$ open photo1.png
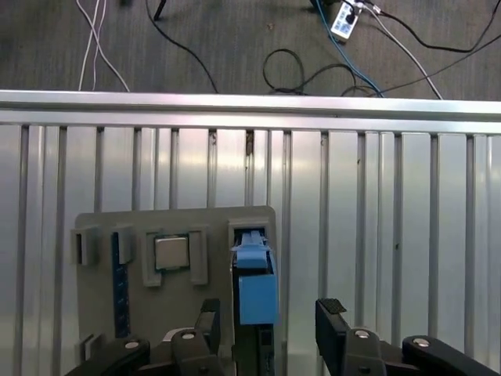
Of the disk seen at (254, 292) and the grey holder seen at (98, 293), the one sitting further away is the grey holder.
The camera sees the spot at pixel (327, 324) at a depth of 5.0 in.
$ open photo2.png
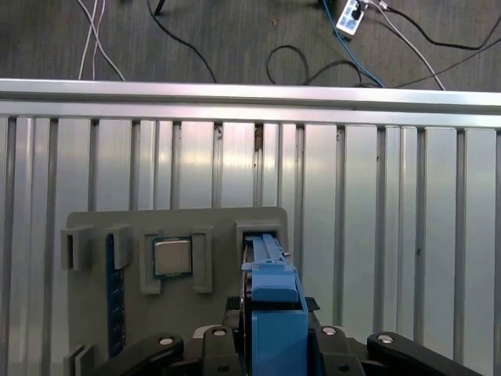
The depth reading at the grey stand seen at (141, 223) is 11.4 in.
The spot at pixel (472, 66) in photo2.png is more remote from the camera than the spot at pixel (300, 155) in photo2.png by 34.4 in.
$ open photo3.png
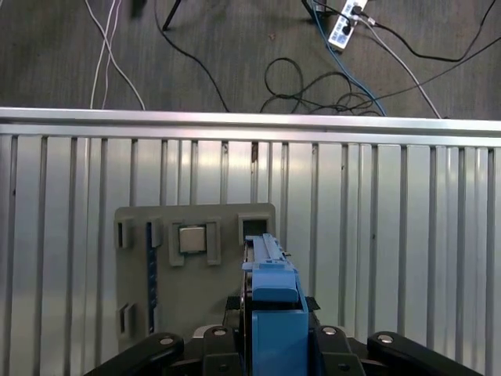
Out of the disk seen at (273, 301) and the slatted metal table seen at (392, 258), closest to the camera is the disk.
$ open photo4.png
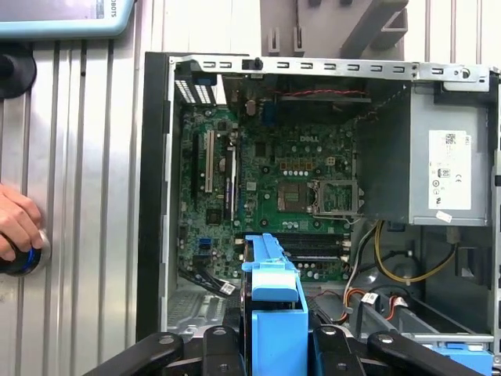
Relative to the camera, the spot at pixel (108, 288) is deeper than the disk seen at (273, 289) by 13.1 in.
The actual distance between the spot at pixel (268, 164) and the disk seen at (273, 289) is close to 13.0 in.
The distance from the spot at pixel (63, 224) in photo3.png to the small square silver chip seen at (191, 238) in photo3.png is 6.9 in.
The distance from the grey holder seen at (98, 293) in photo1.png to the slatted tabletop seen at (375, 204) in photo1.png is 12.1 in.
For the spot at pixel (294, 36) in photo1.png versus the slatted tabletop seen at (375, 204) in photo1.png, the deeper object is the spot at pixel (294, 36) in photo1.png.
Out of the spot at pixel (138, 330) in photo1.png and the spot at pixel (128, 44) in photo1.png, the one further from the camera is the spot at pixel (128, 44) in photo1.png.
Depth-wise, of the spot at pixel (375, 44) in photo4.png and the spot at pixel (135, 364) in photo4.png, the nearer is the spot at pixel (135, 364) in photo4.png.
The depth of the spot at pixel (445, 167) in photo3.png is 16.4 in.
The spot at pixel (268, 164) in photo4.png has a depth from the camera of 17.4 in.
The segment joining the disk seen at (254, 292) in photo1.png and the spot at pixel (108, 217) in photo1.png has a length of 8.4 in.
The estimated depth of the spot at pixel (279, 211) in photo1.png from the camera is 13.0 in.
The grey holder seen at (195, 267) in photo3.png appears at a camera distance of 15.8 in.
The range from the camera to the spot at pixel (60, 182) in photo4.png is 18.0 in.
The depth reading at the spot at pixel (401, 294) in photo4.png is 15.7 in.
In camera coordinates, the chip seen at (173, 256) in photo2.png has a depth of 11.1 in.
